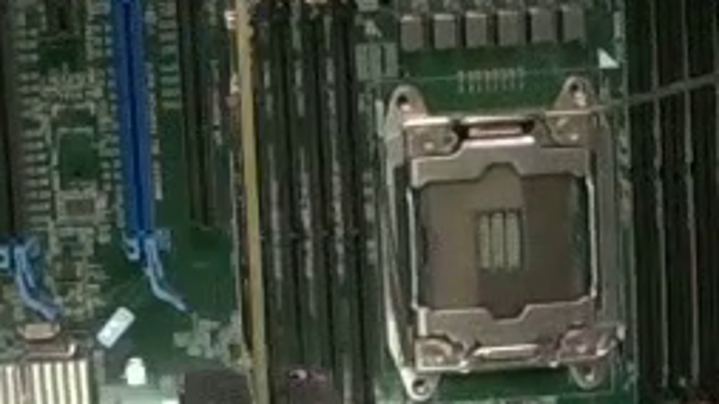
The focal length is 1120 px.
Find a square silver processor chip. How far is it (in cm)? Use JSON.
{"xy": [501, 203], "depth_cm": 35.8}
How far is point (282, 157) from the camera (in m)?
0.357
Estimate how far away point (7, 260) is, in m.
0.346
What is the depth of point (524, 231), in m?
0.359
